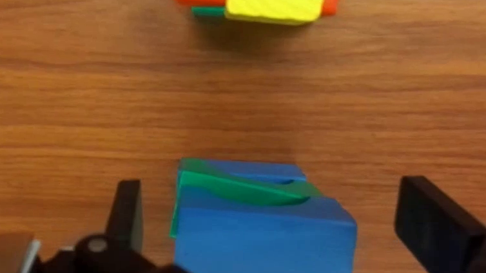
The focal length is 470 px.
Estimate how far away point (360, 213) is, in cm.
24.4
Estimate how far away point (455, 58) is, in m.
0.227
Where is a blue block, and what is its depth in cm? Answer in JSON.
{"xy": [267, 250], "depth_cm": 15.3}
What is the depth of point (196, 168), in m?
0.202
